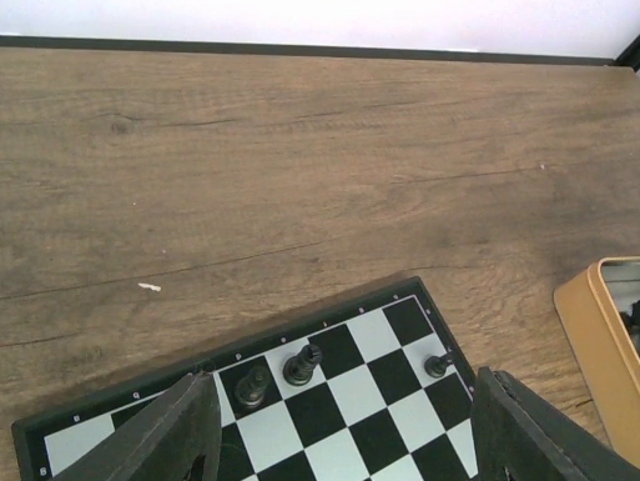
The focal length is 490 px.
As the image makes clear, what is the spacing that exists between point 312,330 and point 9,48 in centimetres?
34.5

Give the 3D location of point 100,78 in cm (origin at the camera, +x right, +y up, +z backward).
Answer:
(-18.9, 14.0, -42.4)

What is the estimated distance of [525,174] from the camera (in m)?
0.518

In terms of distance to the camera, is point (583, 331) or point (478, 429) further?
point (583, 331)

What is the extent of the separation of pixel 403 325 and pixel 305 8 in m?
0.347

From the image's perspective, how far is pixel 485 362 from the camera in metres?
0.386

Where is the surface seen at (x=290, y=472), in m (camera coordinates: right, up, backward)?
(-0.017, -0.137, -0.293)

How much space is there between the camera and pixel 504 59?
2.167ft

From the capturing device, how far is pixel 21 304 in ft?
1.036

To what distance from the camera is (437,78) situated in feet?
1.841

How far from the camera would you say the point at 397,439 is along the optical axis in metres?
0.320

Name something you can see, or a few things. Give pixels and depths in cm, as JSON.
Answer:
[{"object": "tin", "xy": [584, 332], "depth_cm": 40.3}, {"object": "board", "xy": [352, 445], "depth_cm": 31.0}]

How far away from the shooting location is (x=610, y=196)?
539mm

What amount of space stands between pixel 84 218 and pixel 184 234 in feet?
0.228

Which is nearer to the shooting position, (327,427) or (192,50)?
(327,427)

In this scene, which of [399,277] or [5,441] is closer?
[5,441]

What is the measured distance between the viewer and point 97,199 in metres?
0.367

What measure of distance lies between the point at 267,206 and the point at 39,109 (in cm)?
19.5
